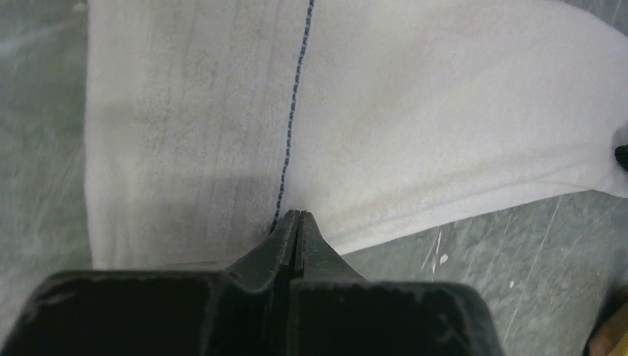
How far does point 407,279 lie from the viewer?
21.0 cm

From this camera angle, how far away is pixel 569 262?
353mm

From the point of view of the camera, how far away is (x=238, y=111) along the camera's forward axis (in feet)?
0.444

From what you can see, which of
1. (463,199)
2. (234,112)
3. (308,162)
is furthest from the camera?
(463,199)

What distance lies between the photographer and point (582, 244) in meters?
0.366

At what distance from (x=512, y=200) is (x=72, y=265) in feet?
0.953

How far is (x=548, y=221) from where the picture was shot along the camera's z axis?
0.309 metres

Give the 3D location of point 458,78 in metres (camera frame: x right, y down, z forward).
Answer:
(0.092, -0.064, 0.201)

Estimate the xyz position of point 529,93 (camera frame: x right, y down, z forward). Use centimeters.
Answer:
(16.7, -6.7, 24.4)

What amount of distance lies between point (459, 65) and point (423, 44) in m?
0.035

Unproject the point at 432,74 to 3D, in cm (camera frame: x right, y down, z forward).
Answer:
(7.0, -6.2, 18.7)

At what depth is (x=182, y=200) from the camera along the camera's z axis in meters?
0.129

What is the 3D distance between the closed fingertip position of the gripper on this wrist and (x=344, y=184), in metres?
0.033

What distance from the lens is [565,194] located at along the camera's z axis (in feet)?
1.047

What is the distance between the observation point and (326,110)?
156 millimetres

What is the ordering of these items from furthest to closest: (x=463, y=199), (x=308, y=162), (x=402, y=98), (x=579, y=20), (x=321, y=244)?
(x=579, y=20) → (x=463, y=199) → (x=402, y=98) → (x=308, y=162) → (x=321, y=244)

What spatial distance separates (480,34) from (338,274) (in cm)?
20.0

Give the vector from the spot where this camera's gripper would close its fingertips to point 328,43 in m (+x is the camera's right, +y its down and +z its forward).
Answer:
(0.013, -0.082, 0.002)

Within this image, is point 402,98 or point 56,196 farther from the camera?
point 402,98

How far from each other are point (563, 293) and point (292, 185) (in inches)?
14.79

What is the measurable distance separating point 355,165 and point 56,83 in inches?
5.00

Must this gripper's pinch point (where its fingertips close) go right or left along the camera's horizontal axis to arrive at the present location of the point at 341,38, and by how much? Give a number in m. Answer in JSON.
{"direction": "right", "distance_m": 0.020}

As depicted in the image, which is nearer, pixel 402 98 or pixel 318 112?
pixel 318 112

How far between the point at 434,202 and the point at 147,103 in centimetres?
17.1

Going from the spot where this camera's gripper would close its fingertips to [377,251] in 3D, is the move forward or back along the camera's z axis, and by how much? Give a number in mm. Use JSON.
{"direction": "forward", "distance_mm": 42}

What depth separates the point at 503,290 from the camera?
28.2cm

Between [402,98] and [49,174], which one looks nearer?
[49,174]
